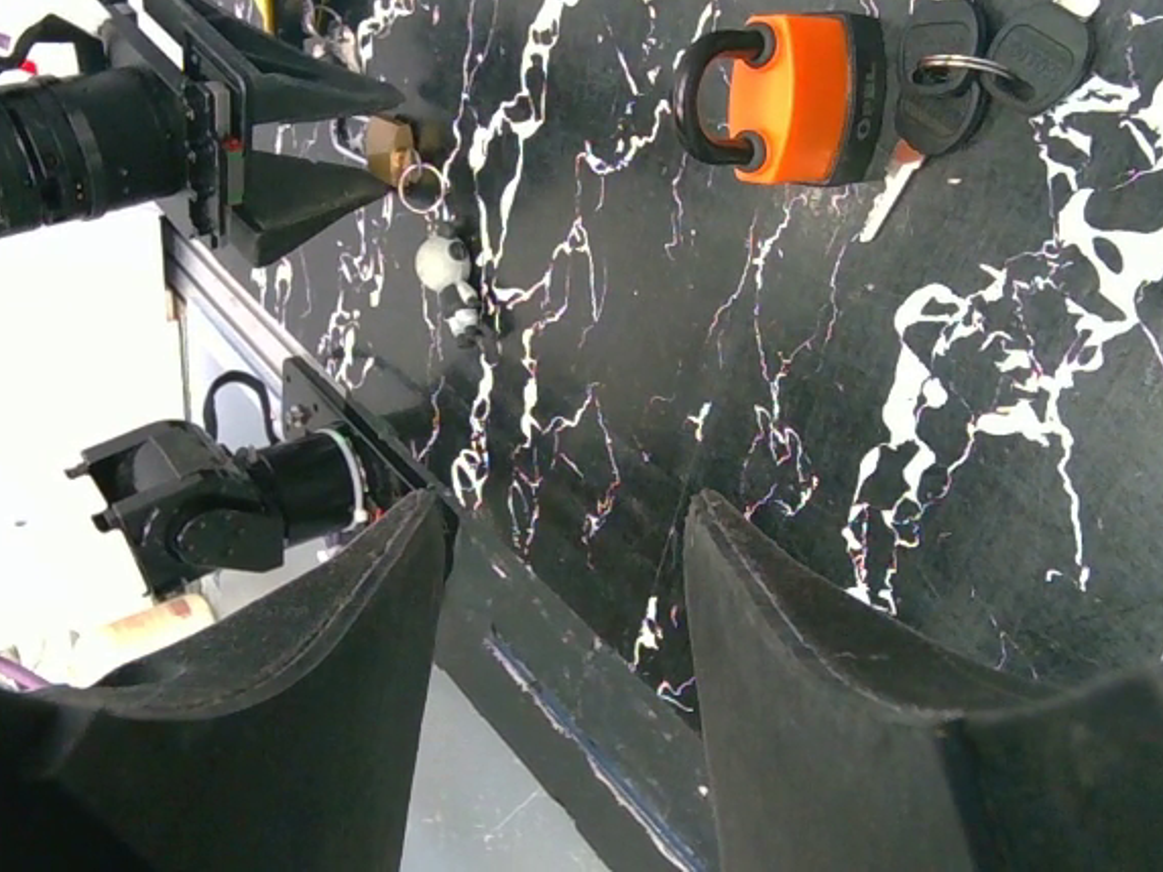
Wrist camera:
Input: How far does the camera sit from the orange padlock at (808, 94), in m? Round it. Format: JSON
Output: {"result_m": 0.22}
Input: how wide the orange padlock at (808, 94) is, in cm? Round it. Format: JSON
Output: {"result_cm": 4}
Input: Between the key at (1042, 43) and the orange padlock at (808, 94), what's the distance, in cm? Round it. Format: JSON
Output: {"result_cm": 6}
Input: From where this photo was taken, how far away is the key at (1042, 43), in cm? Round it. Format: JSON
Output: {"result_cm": 21}
